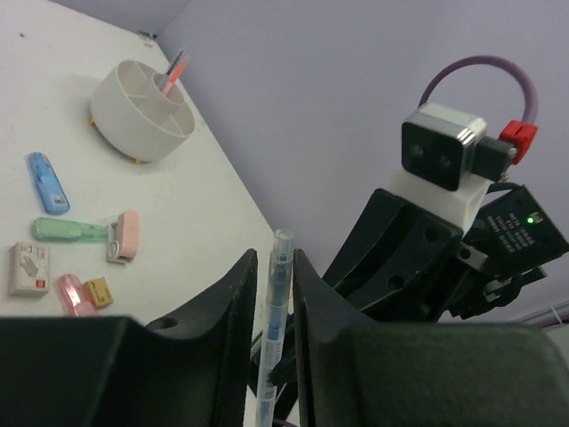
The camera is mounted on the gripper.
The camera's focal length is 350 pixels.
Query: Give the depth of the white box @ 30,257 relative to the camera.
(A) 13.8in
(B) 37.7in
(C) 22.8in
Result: A
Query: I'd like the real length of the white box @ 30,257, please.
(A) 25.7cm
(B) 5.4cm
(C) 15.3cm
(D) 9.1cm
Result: B
